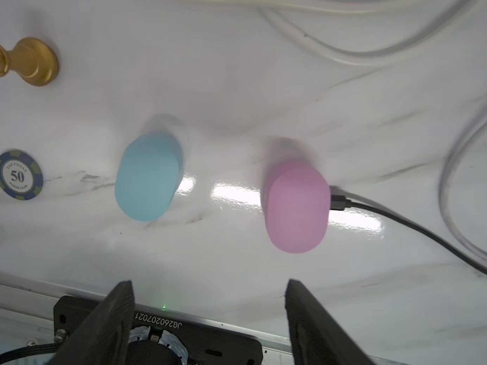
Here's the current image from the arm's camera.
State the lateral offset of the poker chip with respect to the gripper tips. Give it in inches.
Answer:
6.2 inches to the left
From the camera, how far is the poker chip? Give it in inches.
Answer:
7.7 inches
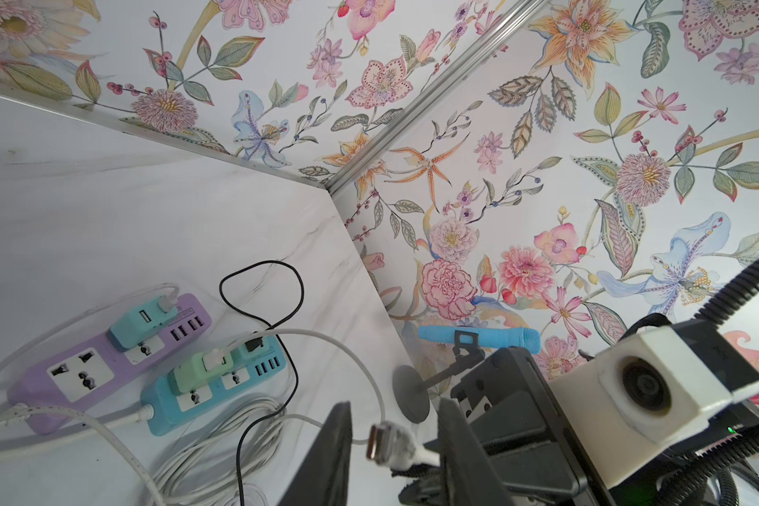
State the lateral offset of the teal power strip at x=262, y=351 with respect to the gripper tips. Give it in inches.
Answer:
6.3 inches to the left
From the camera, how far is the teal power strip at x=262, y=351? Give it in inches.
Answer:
14.7 inches
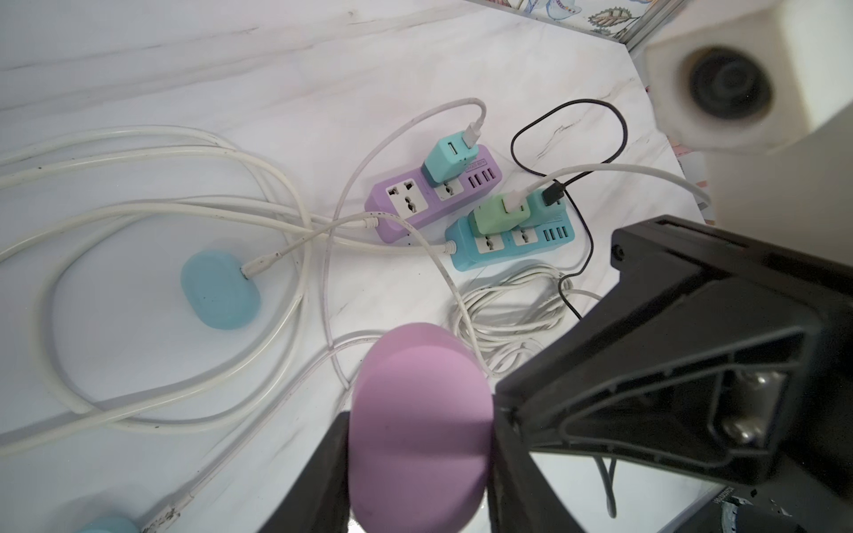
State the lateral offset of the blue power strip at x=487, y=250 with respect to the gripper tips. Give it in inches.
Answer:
2.6 inches to the right
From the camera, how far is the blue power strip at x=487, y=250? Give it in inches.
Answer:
12.1 inches
